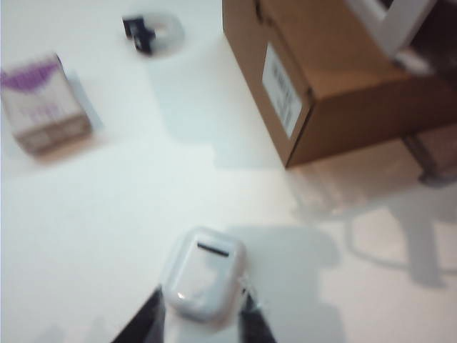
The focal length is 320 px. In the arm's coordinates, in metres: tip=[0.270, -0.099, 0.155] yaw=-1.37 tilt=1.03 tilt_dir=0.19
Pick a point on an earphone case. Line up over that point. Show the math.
Earphone case: pixel (203, 281)
Spot straight below the gripper: (213, 335)
Error right in the image ≈ -0.007 m
Error up in the image ≈ 0.029 m
Image right, in the arm's axes = (cos(yaw), sin(yaw)) = (cos(-1.37), sin(-1.37)) = (0.199, -0.980)
Image up, in the arm's axes = (-sin(yaw), cos(yaw)) = (0.980, 0.199)
Move = error right × image right + error up × image up = -0.007 × (0.199, -0.980) + 0.029 × (0.980, 0.199) = (0.027, 0.013) m
Goal = tip + move = (0.270, -0.099) + (0.027, 0.013) = (0.297, -0.086) m
Distance to move = √(0.027² + 0.013²) = 0.030 m
Lined up before moving (within 0.02 m)? 0.030 ≥ 0.02, so no
